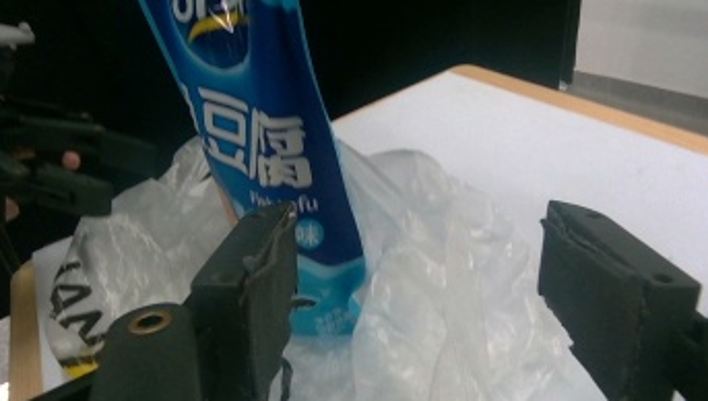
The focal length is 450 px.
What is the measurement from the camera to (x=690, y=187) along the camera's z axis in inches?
13.13

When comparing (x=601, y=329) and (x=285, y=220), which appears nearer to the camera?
(x=601, y=329)

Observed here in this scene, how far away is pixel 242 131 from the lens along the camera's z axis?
217mm

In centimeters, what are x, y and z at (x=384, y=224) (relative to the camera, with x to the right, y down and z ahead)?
(1.7, 1.3, 24.4)

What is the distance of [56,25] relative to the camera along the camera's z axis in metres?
0.961

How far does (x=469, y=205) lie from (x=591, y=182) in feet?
0.400

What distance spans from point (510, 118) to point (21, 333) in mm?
474

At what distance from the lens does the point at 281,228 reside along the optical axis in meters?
0.093

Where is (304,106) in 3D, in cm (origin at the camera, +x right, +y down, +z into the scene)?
(-2.0, -3.8, 18.2)

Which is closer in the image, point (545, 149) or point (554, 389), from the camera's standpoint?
point (554, 389)

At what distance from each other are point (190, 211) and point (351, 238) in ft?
0.685

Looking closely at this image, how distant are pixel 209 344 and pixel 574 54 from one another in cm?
193.5

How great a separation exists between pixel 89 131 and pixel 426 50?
1367 millimetres

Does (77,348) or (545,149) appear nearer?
(77,348)

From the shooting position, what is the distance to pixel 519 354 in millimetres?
248

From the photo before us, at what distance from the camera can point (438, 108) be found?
51.1 centimetres

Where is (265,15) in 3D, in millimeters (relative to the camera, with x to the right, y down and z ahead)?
(-32, -67, 166)

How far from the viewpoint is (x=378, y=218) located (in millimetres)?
246

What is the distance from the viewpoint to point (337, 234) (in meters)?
0.217

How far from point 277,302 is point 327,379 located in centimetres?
19.1

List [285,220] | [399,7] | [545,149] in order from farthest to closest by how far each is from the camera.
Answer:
[399,7] > [545,149] > [285,220]

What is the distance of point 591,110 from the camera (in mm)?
455

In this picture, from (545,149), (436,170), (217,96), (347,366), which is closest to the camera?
(217,96)
